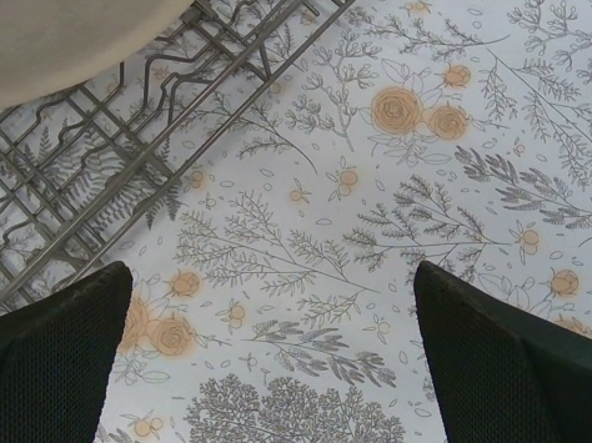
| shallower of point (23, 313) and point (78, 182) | point (23, 313) |
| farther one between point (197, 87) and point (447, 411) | point (197, 87) |
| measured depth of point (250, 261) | 367 mm |
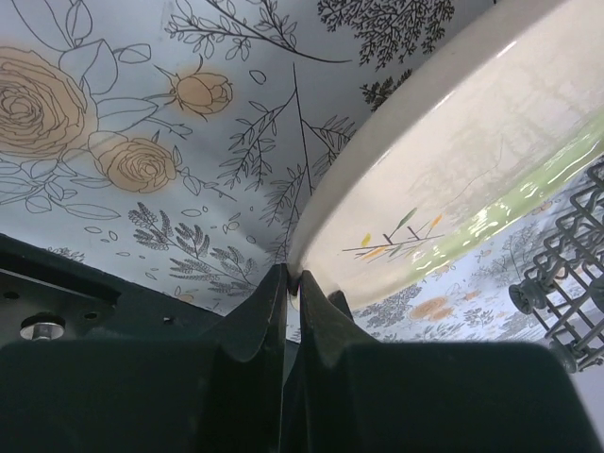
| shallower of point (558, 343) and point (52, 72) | point (52, 72) |
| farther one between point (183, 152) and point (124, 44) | point (183, 152) |
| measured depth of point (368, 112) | 159 mm |
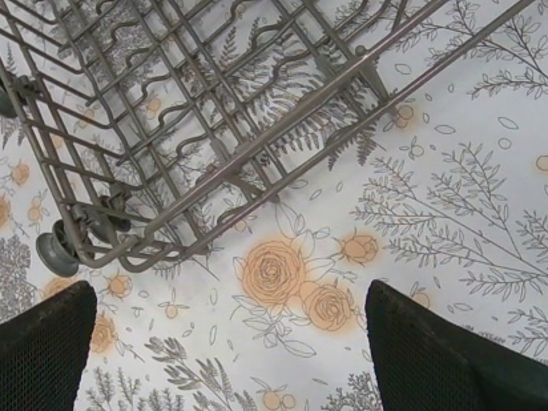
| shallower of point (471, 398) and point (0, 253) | point (471, 398) |
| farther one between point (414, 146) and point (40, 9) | point (40, 9) |
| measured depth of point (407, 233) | 302 mm |
